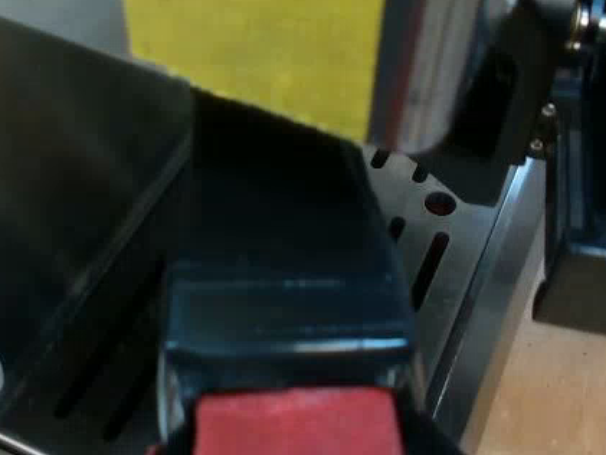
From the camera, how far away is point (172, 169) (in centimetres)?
30.7

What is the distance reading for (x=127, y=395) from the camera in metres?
0.25

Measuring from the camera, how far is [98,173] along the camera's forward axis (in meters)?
0.26

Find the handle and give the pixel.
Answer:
(284, 278)

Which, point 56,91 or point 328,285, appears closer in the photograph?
point 328,285

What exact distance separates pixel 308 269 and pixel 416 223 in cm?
21.8

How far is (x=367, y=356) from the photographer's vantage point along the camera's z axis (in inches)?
3.18

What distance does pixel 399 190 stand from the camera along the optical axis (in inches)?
12.20

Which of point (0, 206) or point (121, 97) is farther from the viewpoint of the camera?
point (121, 97)

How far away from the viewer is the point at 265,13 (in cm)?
6.6

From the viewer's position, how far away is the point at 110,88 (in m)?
0.26

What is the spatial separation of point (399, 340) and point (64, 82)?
0.17 meters

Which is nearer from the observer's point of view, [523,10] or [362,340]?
[362,340]

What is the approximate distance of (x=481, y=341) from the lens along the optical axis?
0.896ft

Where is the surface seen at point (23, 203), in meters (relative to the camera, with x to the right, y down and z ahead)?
(-0.074, -0.006, 0.228)

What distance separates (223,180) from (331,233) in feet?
0.04

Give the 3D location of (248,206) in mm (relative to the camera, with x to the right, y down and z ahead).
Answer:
(-6, -2, 92)

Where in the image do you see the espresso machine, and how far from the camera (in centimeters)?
[46,163], 23.3 centimeters

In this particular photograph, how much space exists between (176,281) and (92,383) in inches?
6.99
